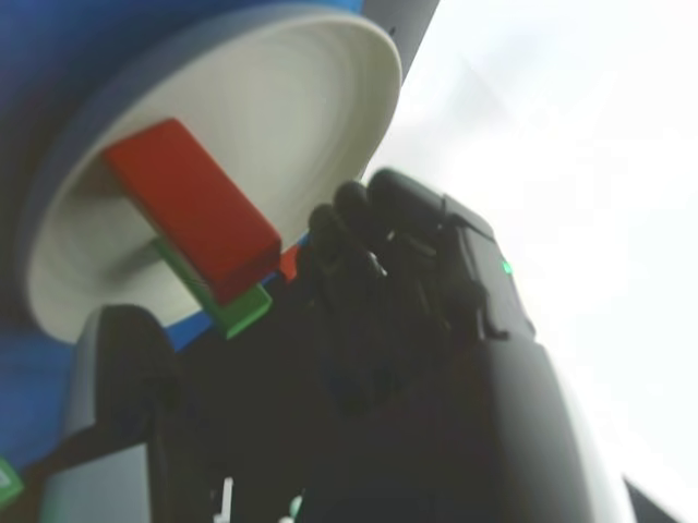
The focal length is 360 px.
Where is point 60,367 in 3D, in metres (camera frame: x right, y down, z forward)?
(-0.191, 0.055, 0.215)

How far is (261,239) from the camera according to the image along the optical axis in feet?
0.402

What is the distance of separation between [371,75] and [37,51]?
0.428ft

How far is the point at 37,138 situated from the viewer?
0.324 feet

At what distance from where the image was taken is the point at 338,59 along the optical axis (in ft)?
0.523

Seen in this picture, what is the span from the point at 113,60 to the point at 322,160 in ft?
0.466

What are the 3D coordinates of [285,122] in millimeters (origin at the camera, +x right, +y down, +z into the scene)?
(-45, -80, 183)

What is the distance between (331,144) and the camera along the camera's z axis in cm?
22.5

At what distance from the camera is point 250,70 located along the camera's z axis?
13.5cm

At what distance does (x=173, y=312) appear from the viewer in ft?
0.743

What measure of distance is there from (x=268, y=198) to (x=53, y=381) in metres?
0.179

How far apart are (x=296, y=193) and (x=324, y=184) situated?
0.021 meters

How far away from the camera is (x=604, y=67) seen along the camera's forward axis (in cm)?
22.3

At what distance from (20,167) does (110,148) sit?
0.025m

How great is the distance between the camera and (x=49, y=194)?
0.085 metres

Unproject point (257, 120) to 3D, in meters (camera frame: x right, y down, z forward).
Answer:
(-0.054, -0.074, 0.167)

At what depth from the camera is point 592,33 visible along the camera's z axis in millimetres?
215

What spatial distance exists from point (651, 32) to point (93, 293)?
1.080ft
